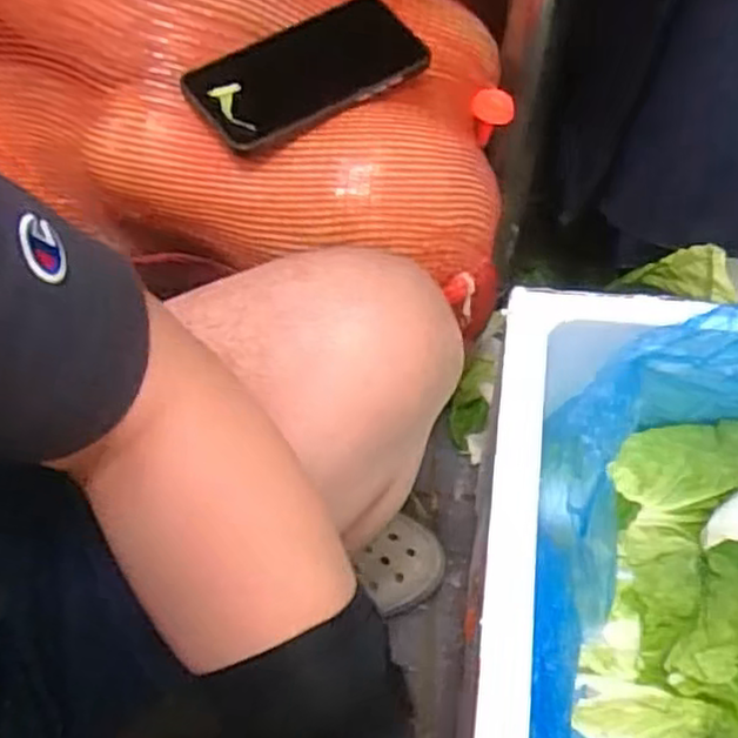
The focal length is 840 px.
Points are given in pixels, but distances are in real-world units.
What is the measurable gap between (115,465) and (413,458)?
7.18 inches

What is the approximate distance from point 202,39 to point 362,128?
125 mm

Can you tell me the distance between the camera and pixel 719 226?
2.272 ft

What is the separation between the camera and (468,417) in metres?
0.901

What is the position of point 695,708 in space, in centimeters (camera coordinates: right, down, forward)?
(23.4, 24.4, 58.4)

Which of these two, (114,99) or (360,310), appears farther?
(114,99)

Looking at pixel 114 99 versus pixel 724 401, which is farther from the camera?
pixel 724 401

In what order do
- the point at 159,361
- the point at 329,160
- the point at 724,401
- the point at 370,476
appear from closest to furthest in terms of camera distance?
the point at 159,361 < the point at 370,476 < the point at 329,160 < the point at 724,401

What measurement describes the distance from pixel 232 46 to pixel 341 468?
0.343 metres

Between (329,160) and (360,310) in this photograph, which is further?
(329,160)

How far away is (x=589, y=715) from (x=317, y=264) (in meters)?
0.385

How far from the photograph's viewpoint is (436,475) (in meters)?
0.879

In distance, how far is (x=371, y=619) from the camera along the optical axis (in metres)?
0.359

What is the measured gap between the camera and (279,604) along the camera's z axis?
12.82 inches

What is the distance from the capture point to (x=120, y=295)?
0.315 meters

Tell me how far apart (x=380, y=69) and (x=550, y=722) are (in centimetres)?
44.2

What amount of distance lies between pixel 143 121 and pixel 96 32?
7.0 cm

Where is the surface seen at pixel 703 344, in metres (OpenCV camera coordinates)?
(0.249, -0.018, 0.610)

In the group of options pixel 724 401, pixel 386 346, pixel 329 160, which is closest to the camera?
pixel 386 346

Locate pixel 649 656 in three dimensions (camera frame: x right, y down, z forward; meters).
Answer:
(0.209, 0.214, 0.610)

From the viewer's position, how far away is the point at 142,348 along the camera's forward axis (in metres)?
0.324

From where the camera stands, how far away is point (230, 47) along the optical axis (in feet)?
1.954

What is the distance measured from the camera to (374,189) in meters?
0.570
